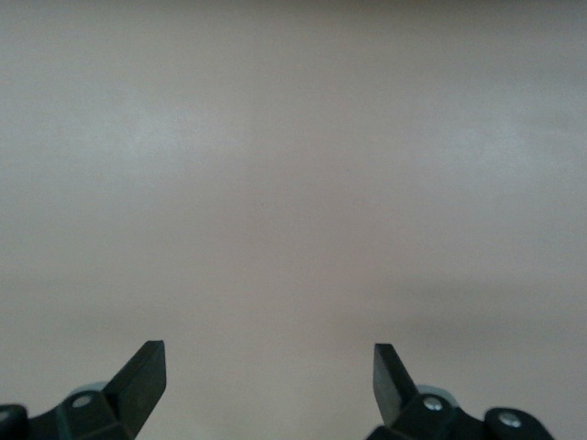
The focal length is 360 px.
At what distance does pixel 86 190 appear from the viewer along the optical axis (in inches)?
23.32

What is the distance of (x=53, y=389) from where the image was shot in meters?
0.627

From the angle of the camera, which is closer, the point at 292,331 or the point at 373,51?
the point at 373,51

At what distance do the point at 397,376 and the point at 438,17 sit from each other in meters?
0.608

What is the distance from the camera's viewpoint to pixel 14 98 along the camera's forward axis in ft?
1.903

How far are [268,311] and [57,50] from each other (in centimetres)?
55.1

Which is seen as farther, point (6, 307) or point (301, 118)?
point (6, 307)

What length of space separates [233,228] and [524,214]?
0.484m

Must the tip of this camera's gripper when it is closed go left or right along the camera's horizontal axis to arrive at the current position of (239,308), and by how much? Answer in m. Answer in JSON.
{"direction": "left", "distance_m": 0.085}

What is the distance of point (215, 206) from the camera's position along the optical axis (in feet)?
1.941

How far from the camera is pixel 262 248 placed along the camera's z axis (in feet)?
1.958

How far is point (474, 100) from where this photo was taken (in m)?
0.569

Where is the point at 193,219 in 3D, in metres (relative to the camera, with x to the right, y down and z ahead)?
(-0.170, -0.003, 0.594)

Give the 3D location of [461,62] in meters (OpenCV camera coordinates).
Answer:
(0.266, -0.254, 0.563)

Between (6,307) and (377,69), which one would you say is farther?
(6,307)

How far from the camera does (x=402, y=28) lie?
560 millimetres

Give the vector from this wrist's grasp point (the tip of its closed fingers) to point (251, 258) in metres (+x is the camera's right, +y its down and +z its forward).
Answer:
(-0.063, 0.004, 0.435)

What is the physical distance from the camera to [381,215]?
589 millimetres

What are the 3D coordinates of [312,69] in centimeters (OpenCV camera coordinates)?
(2.6, -24.5, 56.8)

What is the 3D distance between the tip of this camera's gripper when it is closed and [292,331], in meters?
0.464

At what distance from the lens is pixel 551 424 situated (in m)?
0.613

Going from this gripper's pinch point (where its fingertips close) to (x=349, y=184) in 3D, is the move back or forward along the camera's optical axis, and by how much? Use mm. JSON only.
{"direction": "forward", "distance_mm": 421}

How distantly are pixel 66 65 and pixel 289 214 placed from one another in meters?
0.438

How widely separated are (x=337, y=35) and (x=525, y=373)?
652 millimetres

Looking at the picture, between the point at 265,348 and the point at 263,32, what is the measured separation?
525 millimetres
